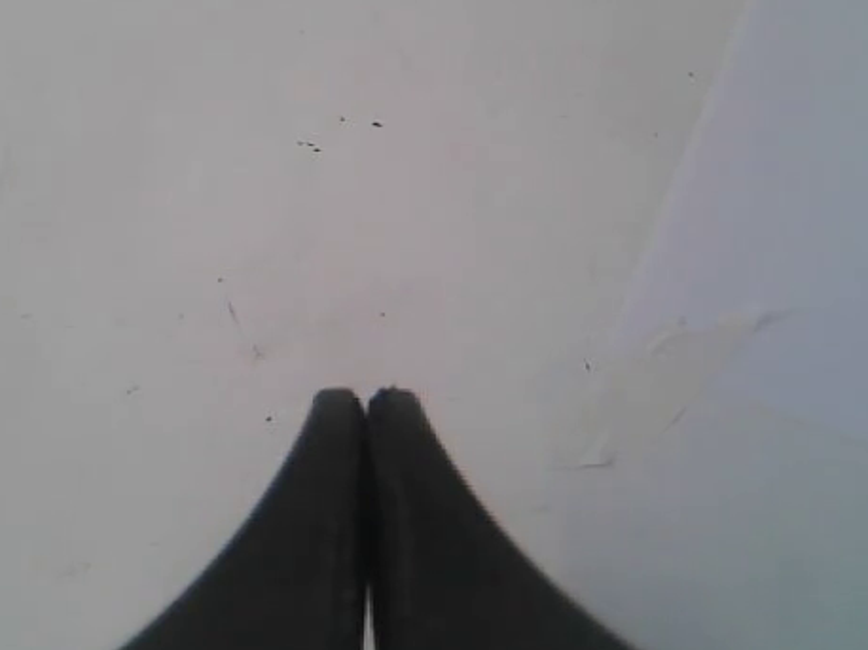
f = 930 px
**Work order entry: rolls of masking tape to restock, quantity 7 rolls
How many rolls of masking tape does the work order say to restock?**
7 rolls

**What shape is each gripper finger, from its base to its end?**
tapered, narrowing to a blunt tip

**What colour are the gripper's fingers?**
dark grey or black

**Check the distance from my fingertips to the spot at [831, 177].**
About 223 mm

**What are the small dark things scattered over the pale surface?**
They are small specks and marks on the surface.

